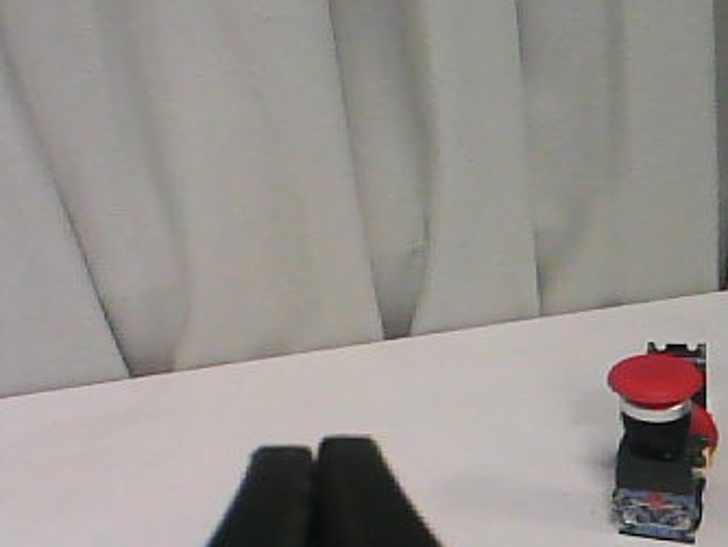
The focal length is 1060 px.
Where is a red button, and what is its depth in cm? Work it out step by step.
Location: (652, 382)
Edges: (609, 381), (702, 381)
Size in the image = 702 - 609 = 93 px
Physical size ≈ 3.8 cm
Distance from the camera = focal length * physical size / size in the image = 1060 * 3.8 / 93 = 43.3 cm
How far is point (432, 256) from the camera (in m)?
0.658
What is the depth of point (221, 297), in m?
0.664
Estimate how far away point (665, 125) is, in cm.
63.6
